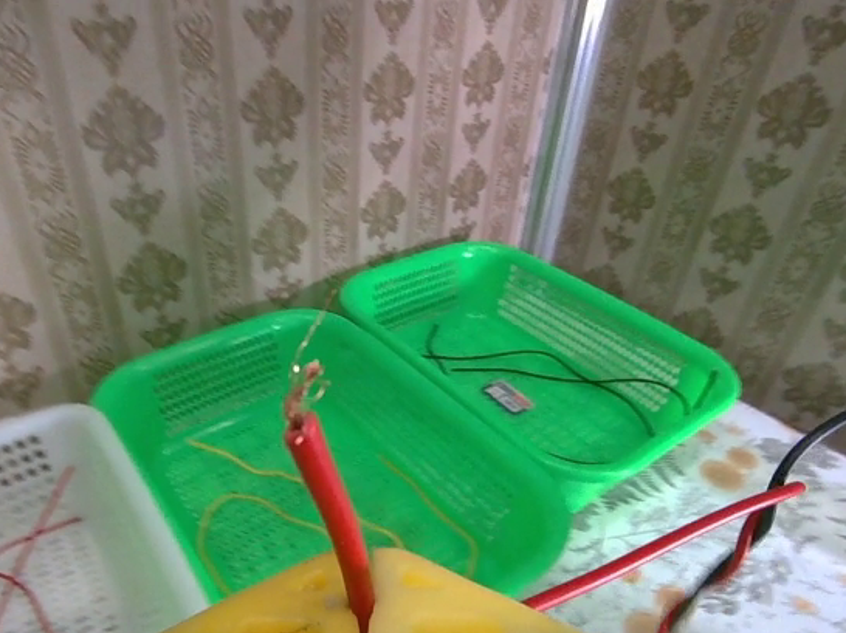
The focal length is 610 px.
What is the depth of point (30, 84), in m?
0.43
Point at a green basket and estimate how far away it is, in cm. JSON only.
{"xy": [471, 299], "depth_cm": 80.7}
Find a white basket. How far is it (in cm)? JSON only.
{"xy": [110, 578], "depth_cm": 48.3}
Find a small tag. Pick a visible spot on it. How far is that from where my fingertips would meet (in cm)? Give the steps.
Where the fingertips would meet: at (367, 583), depth ≈ 9.4 cm
Small tag: at (499, 392), depth ≈ 68.3 cm
Forward = object depth - fingertip depth = 68.3 - 9.4 = 58.9 cm
Right of the fingertips ≈ 16.1 cm
Down from the fingertips ≈ -0.1 cm
Total distance = √(forward² + right² + down²) = √(58.9² + 16.1² + (-0.1)²) = 61.1 cm
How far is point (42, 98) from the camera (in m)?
0.45
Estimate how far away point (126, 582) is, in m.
0.47
